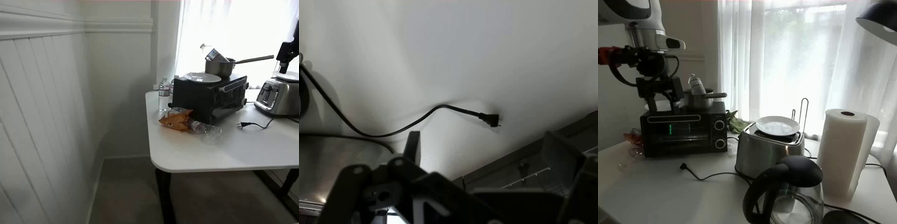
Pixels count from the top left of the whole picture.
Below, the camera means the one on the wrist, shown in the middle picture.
Q1. What's the distance from my viewpoint to pixel x=439, y=90 (inches)? Tell me briefly.
A1. Close to 16.4 inches.

Q2. What's the distance from my viewpoint to pixel x=404, y=121 (inches)? Tell me briefly.
A2. Close to 17.6 inches.

Q3. What's the distance from my viewpoint to pixel x=304, y=175 (inches)? Tell me briefly.
A3. Close to 14.0 inches.

Q4. What's the distance from my viewpoint to the plug located at x=491, y=119 (inches)? Tell me briefly.
A4. Close to 16.6 inches.

Q5. What's the distance from my viewpoint to pixel x=422, y=88 (inches)? Tell me briefly.
A5. Close to 16.4 inches.

